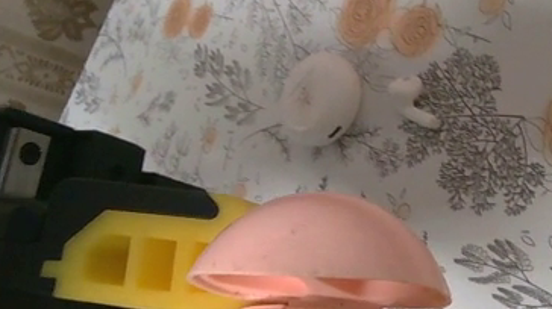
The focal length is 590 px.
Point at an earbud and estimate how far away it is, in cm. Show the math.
Location: (405, 88)
Edge pixels: (401, 78), (423, 126)
Span in pixels = sqrt((423 - 401)**2 + (126 - 78)**2) = 53 px
Physical span ~ 2.5 cm
Distance from the camera = focal length * physical span / span in pixels = 590 * 2.5 / 53 = 27.8 cm
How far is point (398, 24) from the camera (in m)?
0.303
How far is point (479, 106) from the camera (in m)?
0.255
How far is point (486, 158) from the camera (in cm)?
24.6
